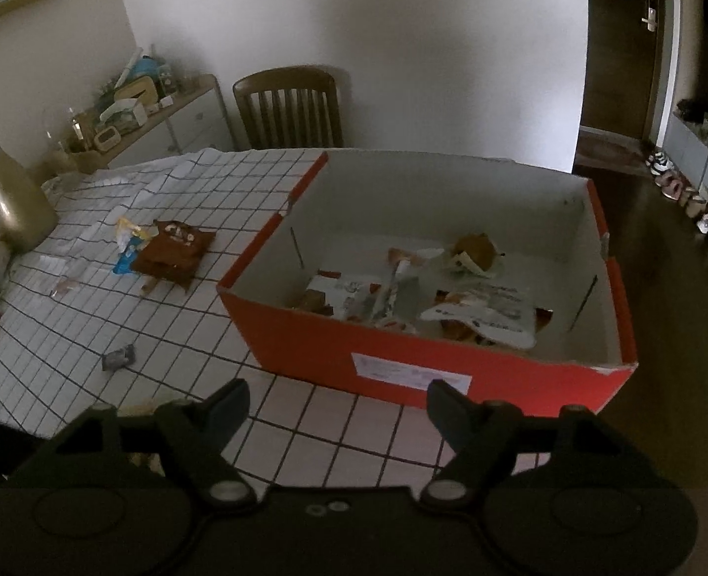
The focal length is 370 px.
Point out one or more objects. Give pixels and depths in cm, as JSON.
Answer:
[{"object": "red box", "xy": [426, 358], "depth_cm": 21.2}]

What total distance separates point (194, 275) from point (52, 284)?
0.323 meters

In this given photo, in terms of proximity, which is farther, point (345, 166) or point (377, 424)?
point (345, 166)

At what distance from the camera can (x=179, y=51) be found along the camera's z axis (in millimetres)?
1083

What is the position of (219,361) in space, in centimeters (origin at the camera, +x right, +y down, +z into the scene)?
(-12.9, 7.0, 33.3)

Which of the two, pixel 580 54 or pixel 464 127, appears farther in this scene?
pixel 464 127

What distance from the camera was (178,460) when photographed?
0.202ft

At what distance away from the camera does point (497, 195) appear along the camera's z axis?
1.113 ft

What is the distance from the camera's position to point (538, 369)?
0.185 meters

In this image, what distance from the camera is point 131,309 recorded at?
40.4cm

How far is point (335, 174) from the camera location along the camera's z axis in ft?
1.259

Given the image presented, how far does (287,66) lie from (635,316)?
1573 millimetres

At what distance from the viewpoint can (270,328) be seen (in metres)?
0.251

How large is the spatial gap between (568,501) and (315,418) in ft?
0.836

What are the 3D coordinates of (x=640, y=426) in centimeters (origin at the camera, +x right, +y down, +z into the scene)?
(91.3, 42.4, 83.8)

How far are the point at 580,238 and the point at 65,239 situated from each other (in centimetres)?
85.1

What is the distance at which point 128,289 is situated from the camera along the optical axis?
1.415 feet

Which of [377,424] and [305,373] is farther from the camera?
[305,373]
